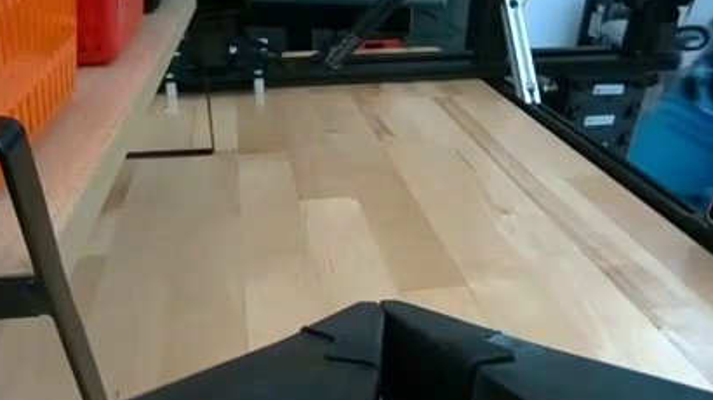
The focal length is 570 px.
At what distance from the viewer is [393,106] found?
67.0cm

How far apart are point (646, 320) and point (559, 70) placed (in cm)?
55.0

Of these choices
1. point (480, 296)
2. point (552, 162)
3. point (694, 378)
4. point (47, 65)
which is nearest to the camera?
point (47, 65)

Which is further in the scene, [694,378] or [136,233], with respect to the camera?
[136,233]

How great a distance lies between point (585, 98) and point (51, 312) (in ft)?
2.77

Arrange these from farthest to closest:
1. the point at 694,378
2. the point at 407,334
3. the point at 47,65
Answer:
1. the point at 694,378
2. the point at 47,65
3. the point at 407,334

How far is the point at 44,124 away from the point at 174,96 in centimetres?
51.2

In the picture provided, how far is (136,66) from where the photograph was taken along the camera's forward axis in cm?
26.2

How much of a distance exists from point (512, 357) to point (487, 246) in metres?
0.35

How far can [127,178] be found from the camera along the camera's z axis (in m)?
0.48

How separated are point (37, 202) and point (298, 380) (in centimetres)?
8.2

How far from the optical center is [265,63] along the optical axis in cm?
72.6

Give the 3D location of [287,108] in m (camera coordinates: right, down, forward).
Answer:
(-0.081, -0.105, 0.656)

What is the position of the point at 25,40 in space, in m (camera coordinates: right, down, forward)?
(-0.100, -0.048, 0.166)

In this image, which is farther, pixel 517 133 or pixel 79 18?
pixel 517 133

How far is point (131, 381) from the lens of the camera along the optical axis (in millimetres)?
279

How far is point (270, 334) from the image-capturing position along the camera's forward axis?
31.7cm

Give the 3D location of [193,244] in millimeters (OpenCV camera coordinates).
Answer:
(-115, 31, 392)

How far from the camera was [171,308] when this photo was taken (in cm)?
33.2

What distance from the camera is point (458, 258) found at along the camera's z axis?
1.304 ft

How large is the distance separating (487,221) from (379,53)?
454mm

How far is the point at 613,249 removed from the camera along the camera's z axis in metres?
0.42

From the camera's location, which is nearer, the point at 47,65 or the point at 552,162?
the point at 47,65
